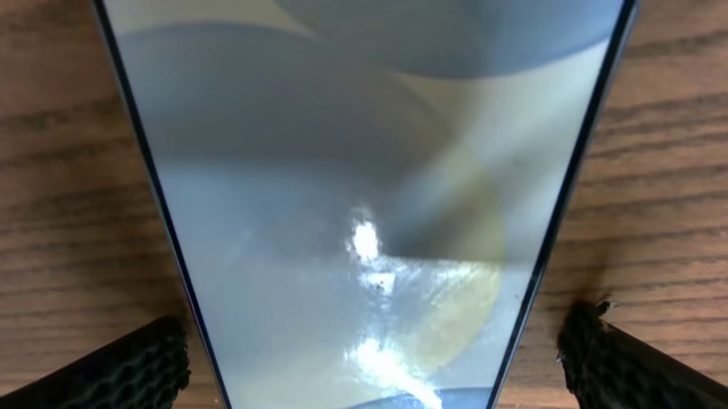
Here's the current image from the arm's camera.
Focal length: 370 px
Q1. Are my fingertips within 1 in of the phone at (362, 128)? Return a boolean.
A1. False

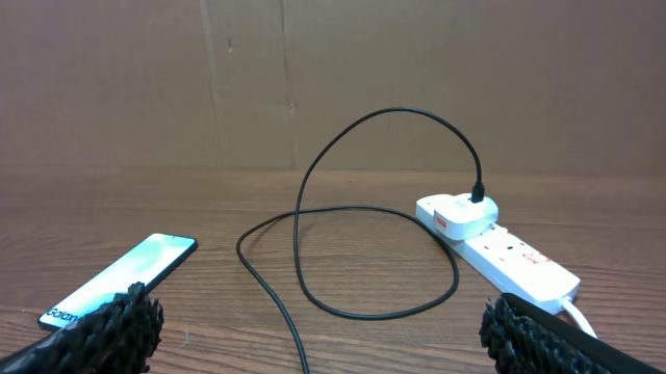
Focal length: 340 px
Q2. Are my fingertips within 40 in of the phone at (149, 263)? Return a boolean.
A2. True

